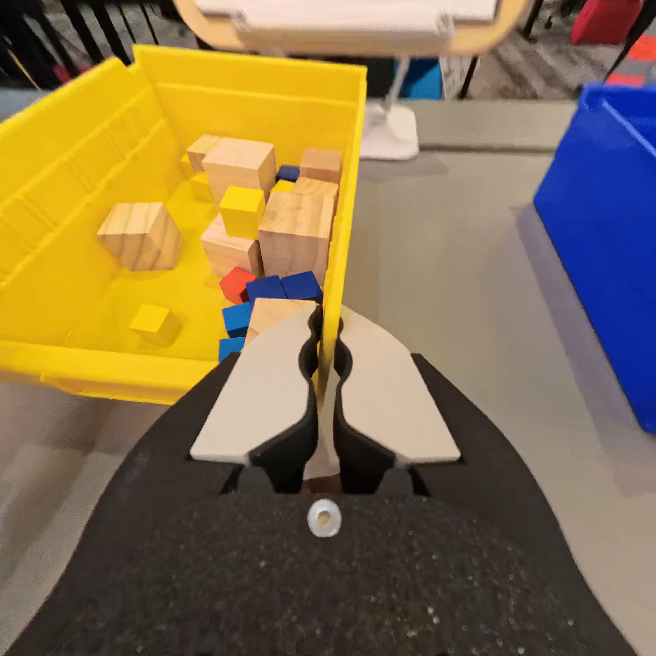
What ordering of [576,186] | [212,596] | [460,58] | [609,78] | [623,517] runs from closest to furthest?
[212,596], [623,517], [576,186], [609,78], [460,58]

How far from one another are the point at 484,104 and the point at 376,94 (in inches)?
43.18

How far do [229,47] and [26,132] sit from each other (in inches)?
8.93

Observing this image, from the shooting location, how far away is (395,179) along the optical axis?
35.3cm

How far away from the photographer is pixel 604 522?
159 millimetres

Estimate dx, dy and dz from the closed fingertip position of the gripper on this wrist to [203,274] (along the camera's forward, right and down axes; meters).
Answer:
(0.092, -0.105, -0.036)

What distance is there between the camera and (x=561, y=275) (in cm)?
26.2

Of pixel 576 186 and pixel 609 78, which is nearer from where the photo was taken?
pixel 576 186

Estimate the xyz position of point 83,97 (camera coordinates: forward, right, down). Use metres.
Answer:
(0.198, -0.176, -0.166)

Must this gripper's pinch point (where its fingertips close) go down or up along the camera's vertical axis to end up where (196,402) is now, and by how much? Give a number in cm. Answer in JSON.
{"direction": "down", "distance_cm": 3.0}

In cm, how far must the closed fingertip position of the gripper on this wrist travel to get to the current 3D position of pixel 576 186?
27.7

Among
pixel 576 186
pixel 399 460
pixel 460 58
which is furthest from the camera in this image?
pixel 460 58

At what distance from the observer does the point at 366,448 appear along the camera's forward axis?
6.7cm

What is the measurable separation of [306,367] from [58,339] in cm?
20.5

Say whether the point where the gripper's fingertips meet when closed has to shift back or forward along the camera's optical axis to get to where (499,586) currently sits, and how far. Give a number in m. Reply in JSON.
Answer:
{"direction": "back", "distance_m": 0.101}

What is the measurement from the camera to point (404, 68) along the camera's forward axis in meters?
0.32

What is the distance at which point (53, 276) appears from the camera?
0.18 meters

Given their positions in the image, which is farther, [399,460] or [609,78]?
[609,78]

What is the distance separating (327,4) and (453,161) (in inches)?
8.63

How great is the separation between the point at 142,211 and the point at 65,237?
0.176 ft

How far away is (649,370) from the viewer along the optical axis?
0.18m

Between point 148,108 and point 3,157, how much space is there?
14.4 cm

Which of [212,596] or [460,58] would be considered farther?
[460,58]

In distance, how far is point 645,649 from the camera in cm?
13.2

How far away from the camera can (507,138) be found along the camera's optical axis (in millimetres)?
402

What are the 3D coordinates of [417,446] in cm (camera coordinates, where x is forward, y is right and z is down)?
(6.6, 2.1, 2.8)

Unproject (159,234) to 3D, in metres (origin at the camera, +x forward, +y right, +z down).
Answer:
(0.218, -0.134, -0.074)
